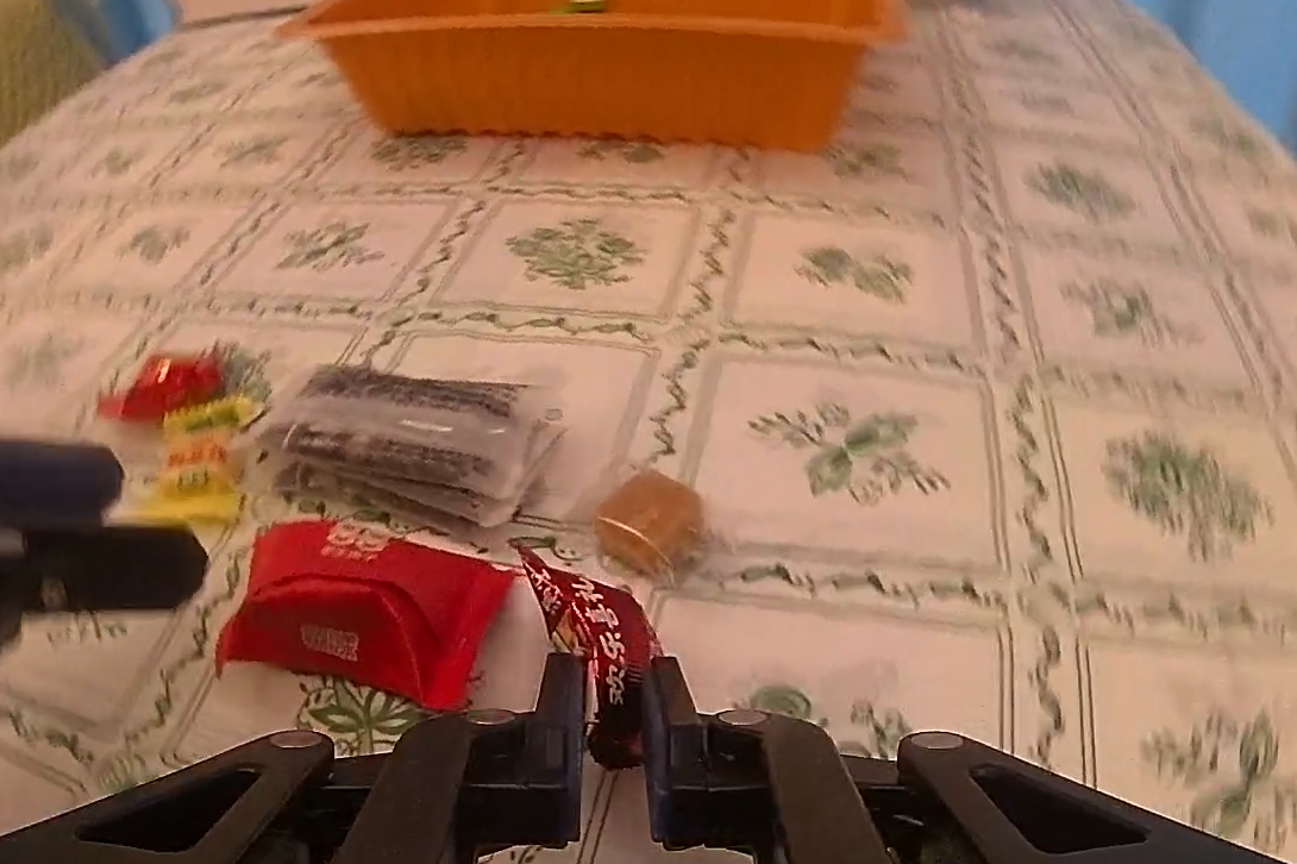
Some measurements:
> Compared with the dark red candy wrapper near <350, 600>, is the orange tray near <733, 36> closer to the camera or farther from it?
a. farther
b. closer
a
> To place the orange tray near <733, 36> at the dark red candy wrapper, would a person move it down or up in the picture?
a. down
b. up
a
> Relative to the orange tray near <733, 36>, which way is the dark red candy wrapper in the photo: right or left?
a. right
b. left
b
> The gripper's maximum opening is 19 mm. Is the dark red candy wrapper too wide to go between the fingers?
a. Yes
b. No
a
